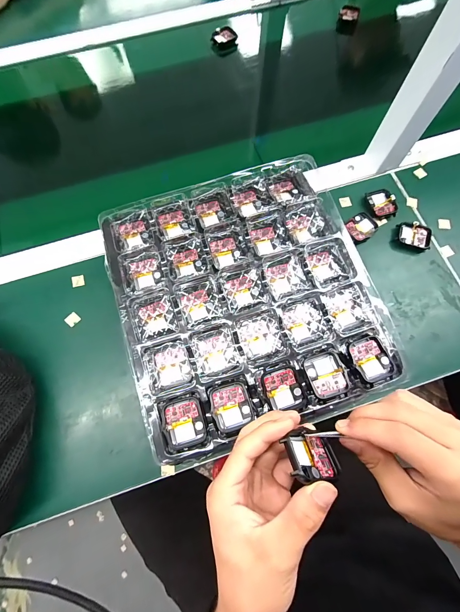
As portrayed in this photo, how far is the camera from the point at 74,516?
34.07 inches

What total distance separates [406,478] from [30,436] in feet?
1.206

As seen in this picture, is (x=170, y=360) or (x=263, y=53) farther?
(x=263, y=53)

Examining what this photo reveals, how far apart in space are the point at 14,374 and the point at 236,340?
0.249 m

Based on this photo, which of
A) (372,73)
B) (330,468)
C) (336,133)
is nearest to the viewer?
(330,468)

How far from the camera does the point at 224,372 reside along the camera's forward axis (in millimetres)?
281

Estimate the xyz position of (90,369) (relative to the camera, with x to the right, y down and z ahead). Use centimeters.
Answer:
(-17.8, 8.2, 34.9)

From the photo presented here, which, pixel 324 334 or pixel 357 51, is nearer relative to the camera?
pixel 324 334

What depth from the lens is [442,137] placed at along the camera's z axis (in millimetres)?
597

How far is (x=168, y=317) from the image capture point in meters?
0.296

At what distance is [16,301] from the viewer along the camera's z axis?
369 millimetres

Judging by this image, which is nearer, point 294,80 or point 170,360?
point 170,360

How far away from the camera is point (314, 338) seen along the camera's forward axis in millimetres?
296

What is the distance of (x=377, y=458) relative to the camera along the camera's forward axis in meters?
0.214

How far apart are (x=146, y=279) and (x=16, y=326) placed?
0.640ft

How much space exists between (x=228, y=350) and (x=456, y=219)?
1.266ft

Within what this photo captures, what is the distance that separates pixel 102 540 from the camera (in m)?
0.845

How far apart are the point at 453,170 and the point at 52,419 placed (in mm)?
663

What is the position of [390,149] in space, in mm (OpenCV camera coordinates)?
(220, -214, 401)

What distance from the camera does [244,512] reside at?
19.8cm

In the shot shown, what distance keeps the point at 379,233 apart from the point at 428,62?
0.183 m

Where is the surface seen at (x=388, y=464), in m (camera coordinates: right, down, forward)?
(0.120, 0.121, 0.211)

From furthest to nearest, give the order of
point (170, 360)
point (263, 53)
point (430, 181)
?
point (263, 53)
point (430, 181)
point (170, 360)
